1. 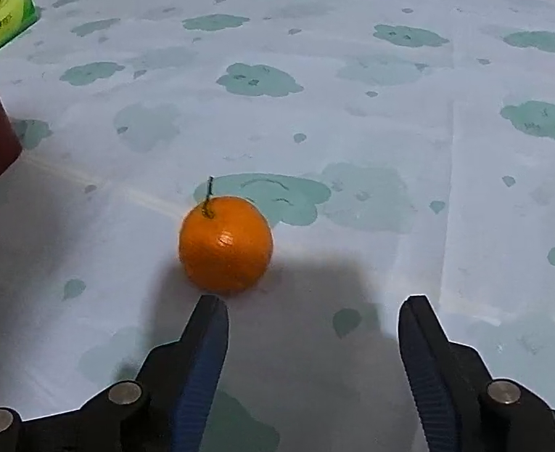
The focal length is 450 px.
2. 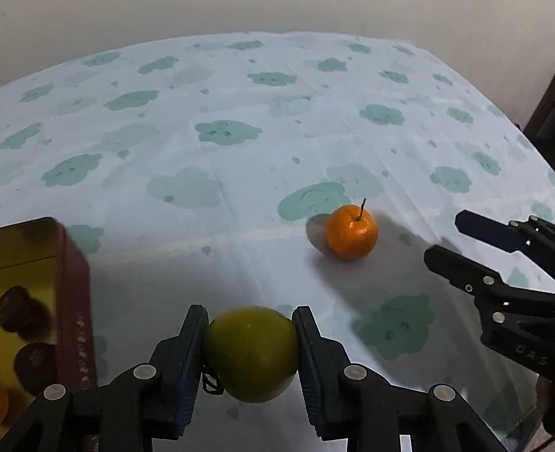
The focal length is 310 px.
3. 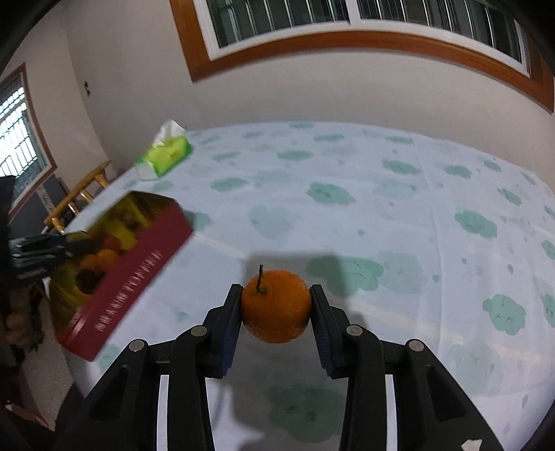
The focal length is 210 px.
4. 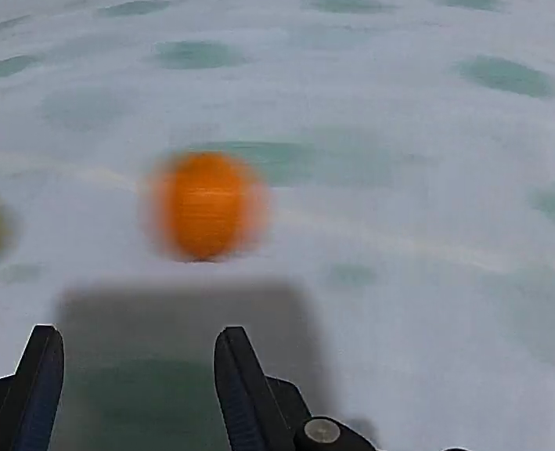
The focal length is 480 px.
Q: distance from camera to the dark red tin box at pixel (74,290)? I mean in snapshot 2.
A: 6 inches
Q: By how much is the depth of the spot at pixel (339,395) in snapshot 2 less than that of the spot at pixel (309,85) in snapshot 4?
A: 8 inches
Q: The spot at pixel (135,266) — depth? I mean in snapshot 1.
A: 8 inches
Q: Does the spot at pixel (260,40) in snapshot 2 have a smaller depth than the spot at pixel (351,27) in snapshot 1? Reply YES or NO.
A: NO
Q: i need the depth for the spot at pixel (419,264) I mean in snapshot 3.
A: 7 inches
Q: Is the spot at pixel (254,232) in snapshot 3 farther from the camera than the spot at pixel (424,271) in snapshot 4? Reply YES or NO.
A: YES
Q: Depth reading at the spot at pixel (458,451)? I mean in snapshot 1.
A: 3 inches
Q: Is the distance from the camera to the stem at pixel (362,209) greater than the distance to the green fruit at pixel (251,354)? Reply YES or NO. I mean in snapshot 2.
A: YES
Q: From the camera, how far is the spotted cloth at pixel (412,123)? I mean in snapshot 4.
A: 9 inches
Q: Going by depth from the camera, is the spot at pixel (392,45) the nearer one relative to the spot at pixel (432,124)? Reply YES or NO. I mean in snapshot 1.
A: NO
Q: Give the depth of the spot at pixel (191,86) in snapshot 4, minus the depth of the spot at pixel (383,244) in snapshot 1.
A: 3 inches
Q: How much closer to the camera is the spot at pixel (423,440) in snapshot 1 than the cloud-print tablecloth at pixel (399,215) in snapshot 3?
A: 3 inches
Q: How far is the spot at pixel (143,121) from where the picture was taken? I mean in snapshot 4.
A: 10 inches
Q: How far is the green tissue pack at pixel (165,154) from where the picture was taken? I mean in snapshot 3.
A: 17 inches
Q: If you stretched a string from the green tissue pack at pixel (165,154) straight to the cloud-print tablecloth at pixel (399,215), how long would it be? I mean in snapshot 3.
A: 20 inches
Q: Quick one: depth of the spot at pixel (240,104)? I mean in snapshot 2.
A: 13 inches
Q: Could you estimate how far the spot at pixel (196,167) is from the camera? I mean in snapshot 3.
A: 17 inches
